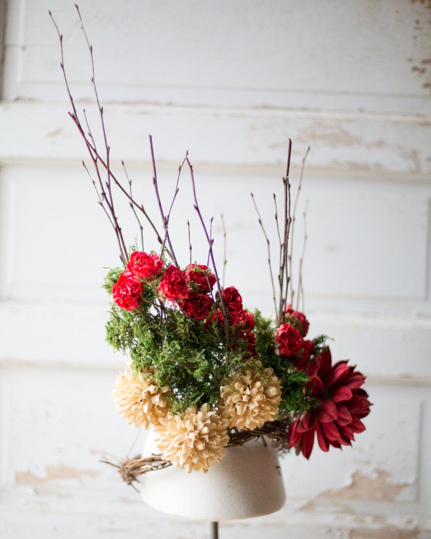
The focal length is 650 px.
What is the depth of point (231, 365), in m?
0.73
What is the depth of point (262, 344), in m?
0.80
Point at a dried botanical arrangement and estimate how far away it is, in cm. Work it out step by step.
Pixel: (211, 339)
Edges: (49, 12), (305, 455)
Span in the image = sqrt((305 - 49)^2 + (455 - 12)^2) = 512 px
Real span: about 58.2 cm
Depth = focal length * real span / span in the image = 650 * 58.2 / 512 = 73.9 cm
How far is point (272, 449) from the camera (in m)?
0.80
